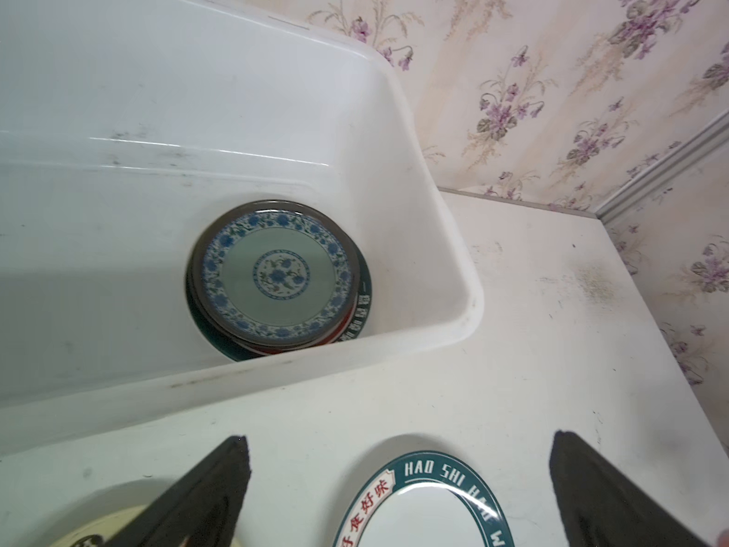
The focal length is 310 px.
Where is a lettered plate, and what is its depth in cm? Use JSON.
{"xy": [431, 504], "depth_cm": 28.9}
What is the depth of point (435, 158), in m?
0.510
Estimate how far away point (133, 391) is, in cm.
13.0
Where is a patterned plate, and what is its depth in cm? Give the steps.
Location: (274, 269)
Edges: (211, 226), (341, 322)
Apparent size = √((341 - 211)² + (322 - 226)²) = 162 px
Physical size ≈ 15.2 cm
Distance = focal length × physical size / apparent size = 310 × 15.2 / 162 = 29.1 cm
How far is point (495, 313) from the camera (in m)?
0.441
